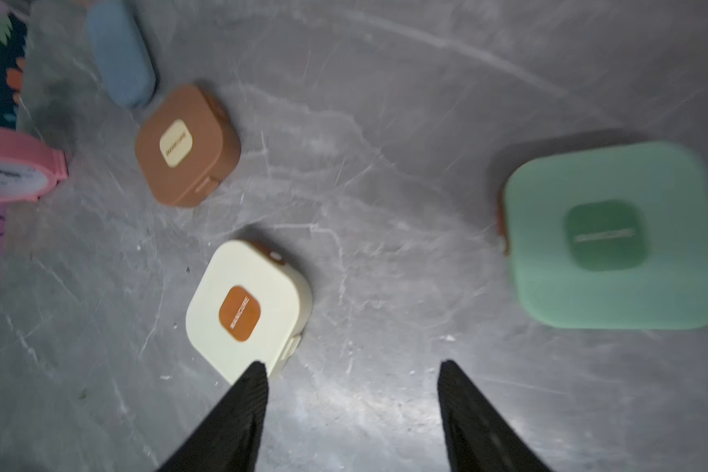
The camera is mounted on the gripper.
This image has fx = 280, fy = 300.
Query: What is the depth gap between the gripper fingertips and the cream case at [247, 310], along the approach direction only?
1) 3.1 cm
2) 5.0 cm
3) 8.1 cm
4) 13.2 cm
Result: 4)
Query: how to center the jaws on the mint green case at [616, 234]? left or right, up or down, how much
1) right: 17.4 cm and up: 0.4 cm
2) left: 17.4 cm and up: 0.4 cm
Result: 1)
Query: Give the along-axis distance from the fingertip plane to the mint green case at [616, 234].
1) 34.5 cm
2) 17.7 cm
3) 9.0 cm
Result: 3)
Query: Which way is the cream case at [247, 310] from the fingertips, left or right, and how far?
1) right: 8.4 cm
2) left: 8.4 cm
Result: 2)
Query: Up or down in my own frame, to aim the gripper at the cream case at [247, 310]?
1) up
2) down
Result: 2)
